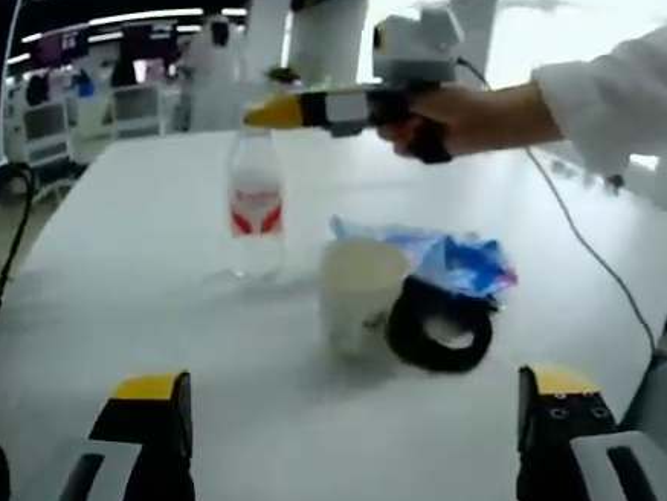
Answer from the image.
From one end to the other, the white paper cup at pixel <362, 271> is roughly 9.6cm.
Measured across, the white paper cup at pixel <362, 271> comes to 5.1cm.
